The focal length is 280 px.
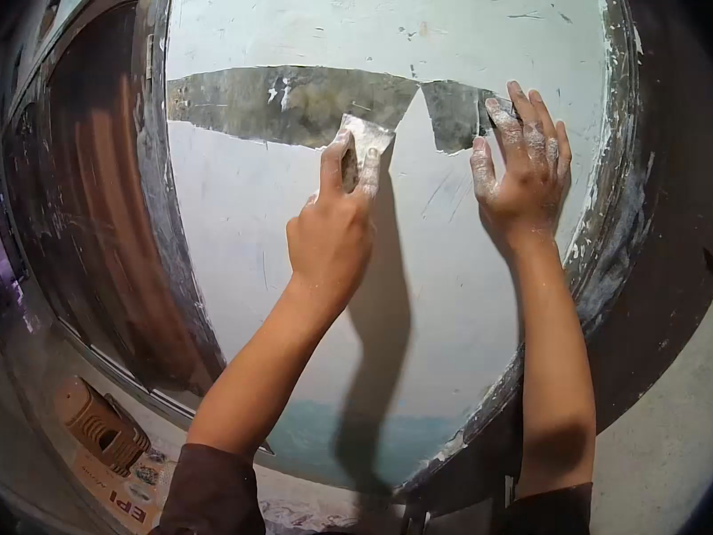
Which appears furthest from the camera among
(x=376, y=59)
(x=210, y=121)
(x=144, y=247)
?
(x=144, y=247)

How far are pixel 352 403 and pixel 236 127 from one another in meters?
0.564

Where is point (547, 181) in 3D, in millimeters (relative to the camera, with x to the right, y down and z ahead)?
(192, -87, 215)

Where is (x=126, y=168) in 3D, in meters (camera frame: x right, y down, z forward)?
(-0.813, -0.361, 0.668)

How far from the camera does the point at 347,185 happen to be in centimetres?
27.5

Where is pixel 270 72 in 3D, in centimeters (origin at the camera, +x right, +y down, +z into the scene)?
(-9.5, -22.2, 24.3)

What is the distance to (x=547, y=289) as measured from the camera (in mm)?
222

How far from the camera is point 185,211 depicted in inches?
14.54

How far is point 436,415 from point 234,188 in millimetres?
580

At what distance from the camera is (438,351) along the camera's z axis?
415mm

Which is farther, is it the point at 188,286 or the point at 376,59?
the point at 188,286

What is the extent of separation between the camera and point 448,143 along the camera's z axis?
0.846 ft

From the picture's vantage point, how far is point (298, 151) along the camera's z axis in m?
0.294

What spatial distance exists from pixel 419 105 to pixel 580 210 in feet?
0.758

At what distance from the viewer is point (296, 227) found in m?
0.251

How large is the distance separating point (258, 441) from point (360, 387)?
0.954ft

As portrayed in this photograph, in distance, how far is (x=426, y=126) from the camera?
25.2 cm

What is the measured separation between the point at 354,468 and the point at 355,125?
107.4cm

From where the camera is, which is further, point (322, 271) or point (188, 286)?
point (188, 286)

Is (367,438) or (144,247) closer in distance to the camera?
(367,438)

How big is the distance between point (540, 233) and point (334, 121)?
24.7cm

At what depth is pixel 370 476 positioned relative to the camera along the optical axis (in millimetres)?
870

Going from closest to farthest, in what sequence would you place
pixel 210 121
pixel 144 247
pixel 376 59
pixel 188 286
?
1. pixel 376 59
2. pixel 210 121
3. pixel 188 286
4. pixel 144 247
